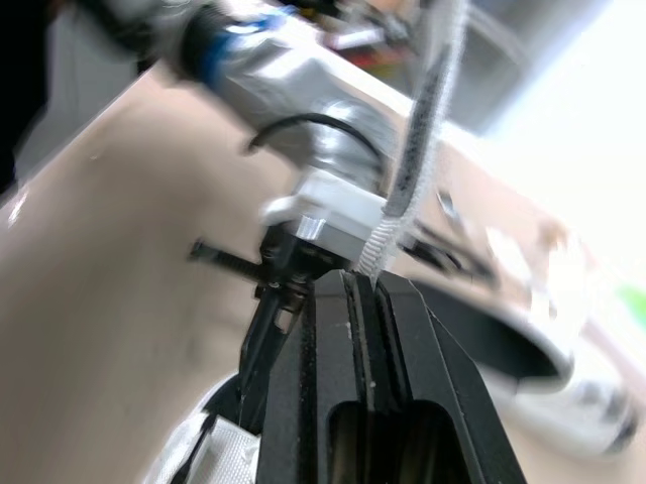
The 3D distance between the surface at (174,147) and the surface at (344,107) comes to 15.9 cm.
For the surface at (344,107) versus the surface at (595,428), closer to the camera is the surface at (344,107).
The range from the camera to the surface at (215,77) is 24.0 cm.
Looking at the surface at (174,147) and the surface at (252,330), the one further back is the surface at (174,147).
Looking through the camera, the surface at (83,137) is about 27.9 cm away.
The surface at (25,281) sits 19.8 cm from the camera.
